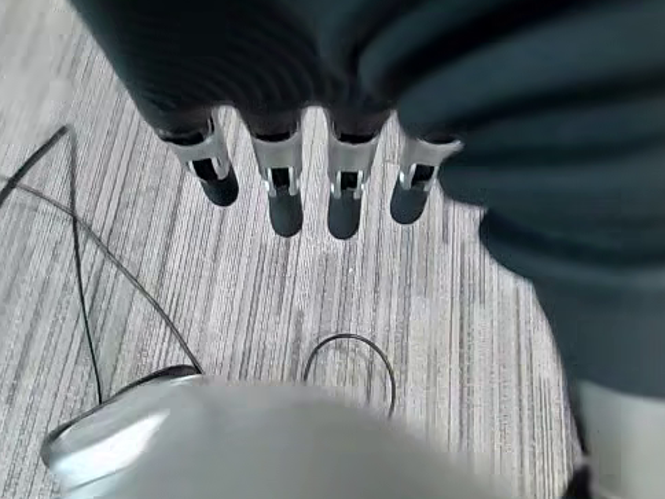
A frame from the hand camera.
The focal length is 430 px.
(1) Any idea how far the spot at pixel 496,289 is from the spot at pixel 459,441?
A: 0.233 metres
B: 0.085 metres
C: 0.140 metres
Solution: A: 0.233 metres
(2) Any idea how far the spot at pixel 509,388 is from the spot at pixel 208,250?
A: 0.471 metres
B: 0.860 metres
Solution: A: 0.471 metres
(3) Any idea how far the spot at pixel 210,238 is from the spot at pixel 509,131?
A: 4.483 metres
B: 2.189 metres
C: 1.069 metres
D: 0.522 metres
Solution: D: 0.522 metres
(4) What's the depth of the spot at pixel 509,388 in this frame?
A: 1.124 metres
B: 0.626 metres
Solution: B: 0.626 metres
